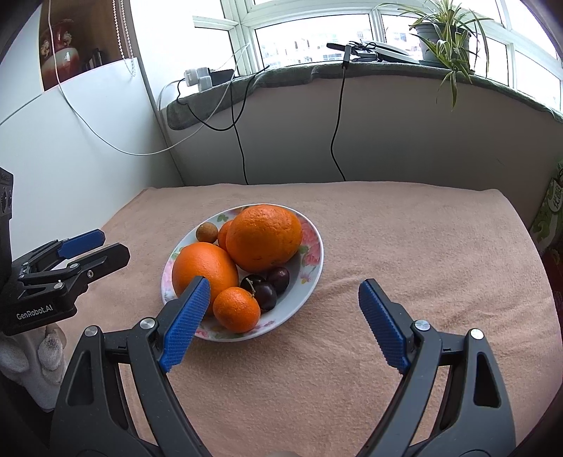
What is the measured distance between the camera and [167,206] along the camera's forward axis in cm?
40.3

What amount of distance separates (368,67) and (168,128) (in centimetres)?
54.9

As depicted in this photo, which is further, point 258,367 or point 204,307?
point 258,367

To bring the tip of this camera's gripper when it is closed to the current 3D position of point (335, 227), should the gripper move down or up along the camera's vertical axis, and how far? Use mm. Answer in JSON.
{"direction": "up", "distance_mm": 29}

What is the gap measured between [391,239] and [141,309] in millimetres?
317

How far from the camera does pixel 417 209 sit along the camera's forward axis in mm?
255

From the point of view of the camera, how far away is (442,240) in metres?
0.21

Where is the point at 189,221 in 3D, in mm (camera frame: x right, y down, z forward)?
(-158, -1, 341)

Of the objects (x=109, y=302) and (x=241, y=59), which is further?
(x=241, y=59)

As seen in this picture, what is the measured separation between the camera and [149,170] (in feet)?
1.73

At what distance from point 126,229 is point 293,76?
0.47 metres

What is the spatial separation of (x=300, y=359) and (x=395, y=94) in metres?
0.45

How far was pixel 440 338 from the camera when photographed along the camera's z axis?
0.189 feet

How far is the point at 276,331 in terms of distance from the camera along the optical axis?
0.17 meters

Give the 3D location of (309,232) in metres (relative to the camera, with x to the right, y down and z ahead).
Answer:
(0.027, 0.011, 0.226)

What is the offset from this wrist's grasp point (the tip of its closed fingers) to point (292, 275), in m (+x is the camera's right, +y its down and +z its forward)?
(0.009, 0.015, 0.075)

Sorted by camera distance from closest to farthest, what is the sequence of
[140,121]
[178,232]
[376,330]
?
[376,330] < [178,232] < [140,121]

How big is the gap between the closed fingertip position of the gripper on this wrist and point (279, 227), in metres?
0.07

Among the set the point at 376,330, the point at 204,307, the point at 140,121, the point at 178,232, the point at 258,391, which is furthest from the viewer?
the point at 140,121

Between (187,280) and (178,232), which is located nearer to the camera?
(187,280)

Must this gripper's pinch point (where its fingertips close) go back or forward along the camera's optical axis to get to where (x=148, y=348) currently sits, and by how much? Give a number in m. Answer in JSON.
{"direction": "back", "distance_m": 0.075}

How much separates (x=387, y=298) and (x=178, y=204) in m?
0.41

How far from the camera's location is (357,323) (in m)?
0.17

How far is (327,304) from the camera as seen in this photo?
187 millimetres

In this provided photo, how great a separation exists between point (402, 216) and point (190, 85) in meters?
0.58

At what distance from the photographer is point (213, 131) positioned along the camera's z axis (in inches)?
19.41

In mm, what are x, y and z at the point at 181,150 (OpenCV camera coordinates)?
(-302, -212, 572)
